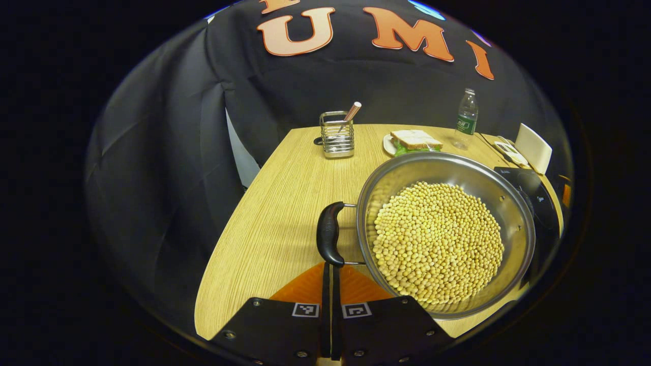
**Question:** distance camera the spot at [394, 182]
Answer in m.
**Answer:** Around 0.213 metres.

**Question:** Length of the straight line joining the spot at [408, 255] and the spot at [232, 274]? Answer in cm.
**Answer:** 22.2 centimetres

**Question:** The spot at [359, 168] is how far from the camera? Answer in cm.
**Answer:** Approximately 32.4 centimetres.

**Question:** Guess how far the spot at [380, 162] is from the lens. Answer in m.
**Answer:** I'd estimate 0.333 metres.

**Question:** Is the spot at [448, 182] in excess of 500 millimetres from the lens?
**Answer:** No.

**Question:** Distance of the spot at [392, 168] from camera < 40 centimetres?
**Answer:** Yes.

